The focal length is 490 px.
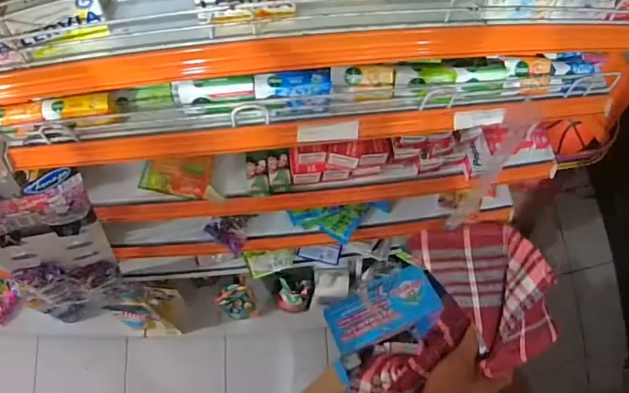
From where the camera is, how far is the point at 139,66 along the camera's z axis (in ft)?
1.49

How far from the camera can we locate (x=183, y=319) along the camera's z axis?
1.28 m

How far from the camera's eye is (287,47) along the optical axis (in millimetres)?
463

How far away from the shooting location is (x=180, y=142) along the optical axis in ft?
1.93

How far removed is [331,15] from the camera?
43.6cm

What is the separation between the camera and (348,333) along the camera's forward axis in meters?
1.11

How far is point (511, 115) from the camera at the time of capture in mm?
785

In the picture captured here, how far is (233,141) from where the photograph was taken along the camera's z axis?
0.59m
